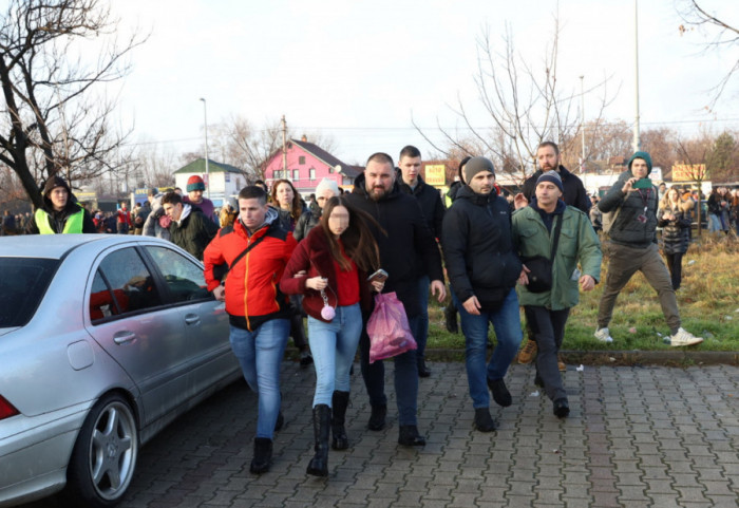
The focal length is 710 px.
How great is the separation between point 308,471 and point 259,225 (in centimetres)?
163

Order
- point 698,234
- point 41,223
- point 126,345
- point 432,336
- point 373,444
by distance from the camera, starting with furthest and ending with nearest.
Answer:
point 698,234
point 432,336
point 41,223
point 373,444
point 126,345

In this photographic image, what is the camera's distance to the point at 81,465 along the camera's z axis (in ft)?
11.9

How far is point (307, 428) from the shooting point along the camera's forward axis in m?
5.48

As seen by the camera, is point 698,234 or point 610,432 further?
point 698,234

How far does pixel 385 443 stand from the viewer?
507 centimetres

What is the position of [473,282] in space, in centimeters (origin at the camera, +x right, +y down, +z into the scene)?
(76, 21, 514)

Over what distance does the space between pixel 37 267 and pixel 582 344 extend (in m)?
5.46

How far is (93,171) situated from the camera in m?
14.3

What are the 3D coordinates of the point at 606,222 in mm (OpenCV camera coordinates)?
(2541, -340, 7562)

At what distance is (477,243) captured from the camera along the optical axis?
5113 millimetres

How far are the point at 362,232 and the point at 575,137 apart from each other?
8767 millimetres

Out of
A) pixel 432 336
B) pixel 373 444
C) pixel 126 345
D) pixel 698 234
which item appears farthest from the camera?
pixel 698 234

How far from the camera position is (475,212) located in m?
5.12

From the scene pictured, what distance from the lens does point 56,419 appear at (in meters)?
3.49

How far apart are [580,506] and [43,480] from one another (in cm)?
280

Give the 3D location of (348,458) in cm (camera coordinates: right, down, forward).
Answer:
(-14, 139, 478)

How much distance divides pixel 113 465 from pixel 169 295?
4.63 ft

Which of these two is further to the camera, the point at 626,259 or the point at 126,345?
the point at 626,259

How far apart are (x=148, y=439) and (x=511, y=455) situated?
2383mm

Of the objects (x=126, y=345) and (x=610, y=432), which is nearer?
(x=126, y=345)

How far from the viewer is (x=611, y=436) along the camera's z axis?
504cm

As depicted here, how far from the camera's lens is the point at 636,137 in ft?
66.0
